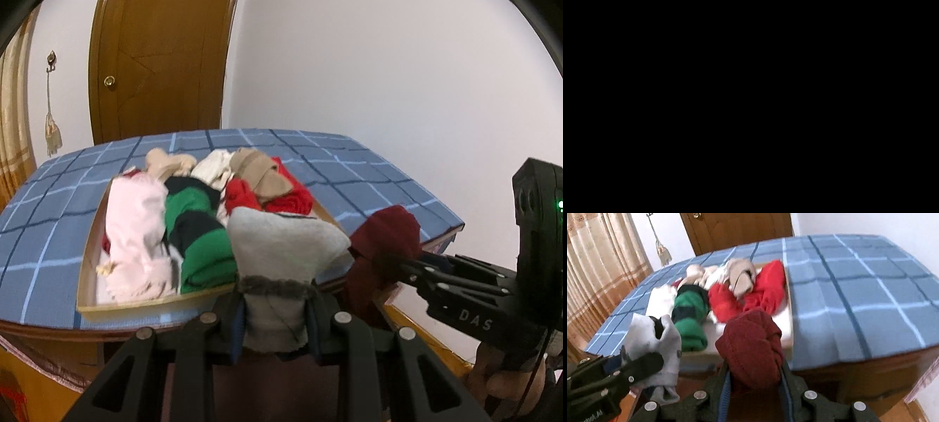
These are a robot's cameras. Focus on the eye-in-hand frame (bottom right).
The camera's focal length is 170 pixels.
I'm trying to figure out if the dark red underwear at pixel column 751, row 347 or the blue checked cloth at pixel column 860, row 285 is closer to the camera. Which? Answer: The dark red underwear
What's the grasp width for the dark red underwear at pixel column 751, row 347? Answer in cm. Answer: 3.7 cm
